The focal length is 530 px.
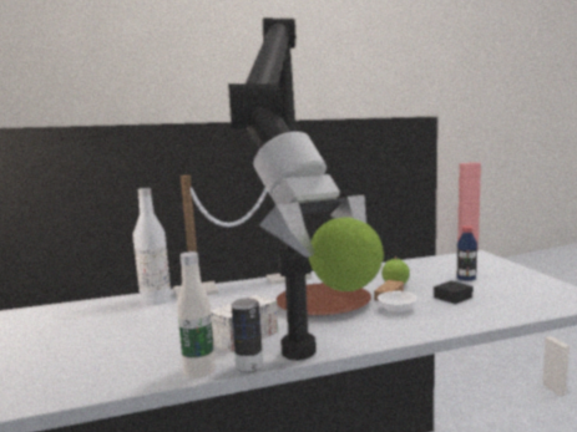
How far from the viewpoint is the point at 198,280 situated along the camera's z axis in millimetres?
999

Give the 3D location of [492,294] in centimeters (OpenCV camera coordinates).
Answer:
(53.8, 20.7, 135.1)

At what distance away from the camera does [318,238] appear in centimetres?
55.9

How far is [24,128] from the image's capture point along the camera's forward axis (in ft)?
5.601

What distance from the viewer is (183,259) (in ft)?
3.232

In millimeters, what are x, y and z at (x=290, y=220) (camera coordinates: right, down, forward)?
(3, 5, 552)

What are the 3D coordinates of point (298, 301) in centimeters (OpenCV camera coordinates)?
(2.0, 16.8, 103.8)

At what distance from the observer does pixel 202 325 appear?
0.996m

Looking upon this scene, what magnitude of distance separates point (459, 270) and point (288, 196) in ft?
3.412

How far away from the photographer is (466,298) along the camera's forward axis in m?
1.317

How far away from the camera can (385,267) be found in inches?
56.97

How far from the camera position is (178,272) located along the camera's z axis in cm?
189.0

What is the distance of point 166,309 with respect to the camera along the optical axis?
1393 mm

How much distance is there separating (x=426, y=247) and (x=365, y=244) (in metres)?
1.649

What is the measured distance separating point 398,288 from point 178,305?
618 mm

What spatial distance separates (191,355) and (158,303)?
1.497ft
